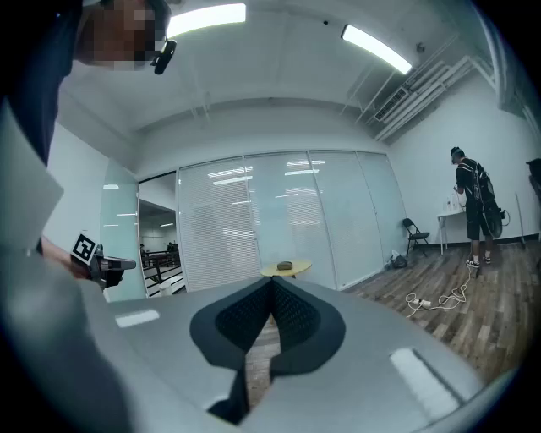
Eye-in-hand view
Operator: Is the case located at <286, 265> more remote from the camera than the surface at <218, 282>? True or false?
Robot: False
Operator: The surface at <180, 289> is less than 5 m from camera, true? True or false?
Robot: True
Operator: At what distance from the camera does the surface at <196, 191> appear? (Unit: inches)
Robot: 71.0 in
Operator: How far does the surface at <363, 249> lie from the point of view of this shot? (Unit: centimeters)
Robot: 187.5 cm
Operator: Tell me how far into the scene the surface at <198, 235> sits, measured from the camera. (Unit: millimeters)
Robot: 1707 mm
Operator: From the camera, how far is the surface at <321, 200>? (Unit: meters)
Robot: 1.935 m
